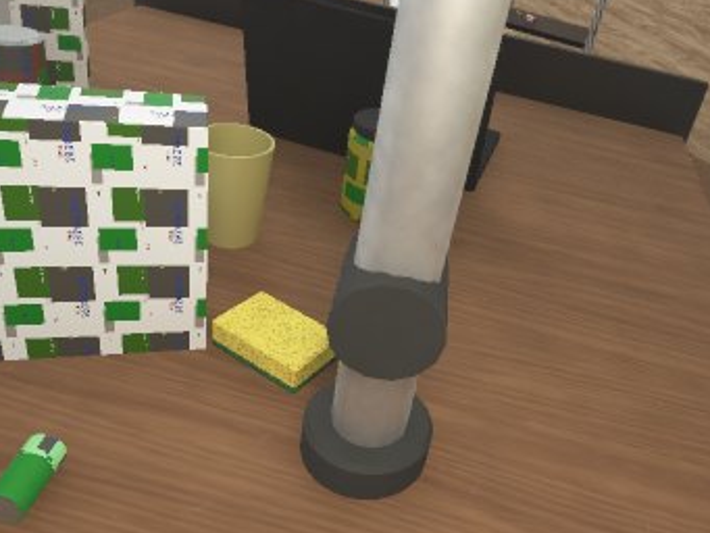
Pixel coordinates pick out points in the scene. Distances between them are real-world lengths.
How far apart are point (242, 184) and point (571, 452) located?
401 millimetres

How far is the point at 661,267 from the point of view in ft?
2.696

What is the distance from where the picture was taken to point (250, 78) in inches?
36.97

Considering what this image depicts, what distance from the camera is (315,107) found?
0.930 metres

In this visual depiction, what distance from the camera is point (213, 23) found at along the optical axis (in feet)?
4.588

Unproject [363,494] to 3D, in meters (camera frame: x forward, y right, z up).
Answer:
(0.492, 0.008, -0.161)

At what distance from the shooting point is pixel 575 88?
126.0 centimetres

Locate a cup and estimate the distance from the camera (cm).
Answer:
(236, 182), 69.2 cm

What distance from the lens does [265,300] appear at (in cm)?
63.3

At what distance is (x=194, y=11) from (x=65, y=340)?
1.004 m

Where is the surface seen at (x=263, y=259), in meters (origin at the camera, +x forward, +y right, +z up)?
(0.737, -0.093, 0.008)

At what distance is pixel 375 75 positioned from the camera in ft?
2.828

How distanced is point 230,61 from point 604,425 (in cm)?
92.9

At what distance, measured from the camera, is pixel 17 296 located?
54.9 centimetres

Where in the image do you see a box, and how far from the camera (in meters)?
(51, 11), 0.923 meters

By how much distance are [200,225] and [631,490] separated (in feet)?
1.308
